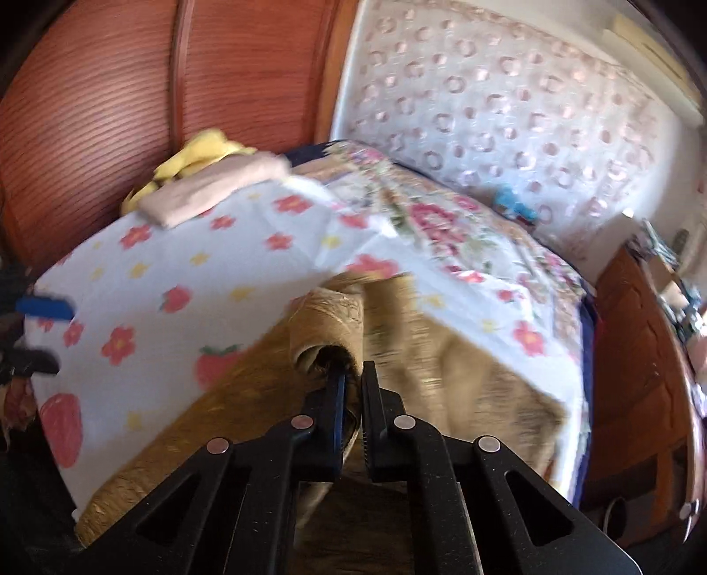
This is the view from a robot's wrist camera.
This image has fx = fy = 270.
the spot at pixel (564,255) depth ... 66.7in.
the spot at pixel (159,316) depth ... 8.7in.
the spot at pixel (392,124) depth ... 75.9in.
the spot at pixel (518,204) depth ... 66.0in.
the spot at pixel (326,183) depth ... 45.6in.
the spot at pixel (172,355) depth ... 7.9in.
